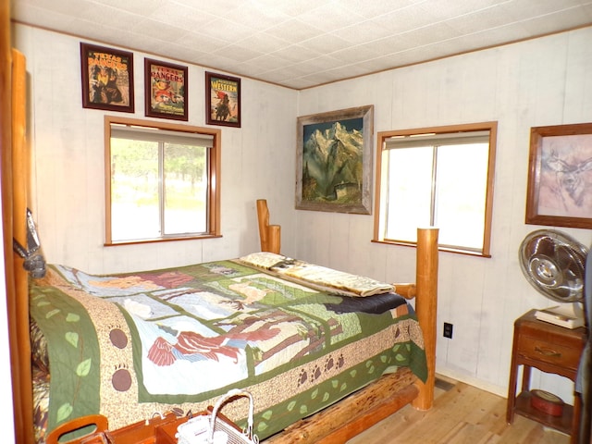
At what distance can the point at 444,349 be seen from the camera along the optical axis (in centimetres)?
341

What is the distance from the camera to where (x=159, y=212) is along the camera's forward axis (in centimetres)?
369

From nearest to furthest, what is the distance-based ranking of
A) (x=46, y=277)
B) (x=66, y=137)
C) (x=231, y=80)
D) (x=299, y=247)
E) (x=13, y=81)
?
(x=13, y=81) < (x=46, y=277) < (x=66, y=137) < (x=231, y=80) < (x=299, y=247)

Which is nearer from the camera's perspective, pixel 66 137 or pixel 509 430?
pixel 509 430

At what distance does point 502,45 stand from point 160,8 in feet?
7.93

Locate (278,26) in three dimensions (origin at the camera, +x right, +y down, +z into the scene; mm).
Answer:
(-118, -1348, 2764)

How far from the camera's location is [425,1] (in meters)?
2.35

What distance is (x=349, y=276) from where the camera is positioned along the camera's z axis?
9.55 ft

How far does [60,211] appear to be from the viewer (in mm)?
3043

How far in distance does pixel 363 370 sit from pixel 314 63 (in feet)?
8.52

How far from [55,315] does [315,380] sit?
4.01ft

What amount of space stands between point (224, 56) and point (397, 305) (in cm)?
248

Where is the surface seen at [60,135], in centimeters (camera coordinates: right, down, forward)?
(-176, -65, 299)

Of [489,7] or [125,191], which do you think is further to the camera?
[125,191]

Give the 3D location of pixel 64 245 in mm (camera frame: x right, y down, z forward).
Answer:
(-1783, 181, 3086)

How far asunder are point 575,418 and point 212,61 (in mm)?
3706

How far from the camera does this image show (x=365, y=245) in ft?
13.0

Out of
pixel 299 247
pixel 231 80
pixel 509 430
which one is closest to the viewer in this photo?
pixel 509 430

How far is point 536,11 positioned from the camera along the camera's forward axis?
2426 millimetres

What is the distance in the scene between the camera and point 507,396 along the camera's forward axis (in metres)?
2.87

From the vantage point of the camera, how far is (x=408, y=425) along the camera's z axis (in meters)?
2.59

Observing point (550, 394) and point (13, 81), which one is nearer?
point (13, 81)

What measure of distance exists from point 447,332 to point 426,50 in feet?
7.56
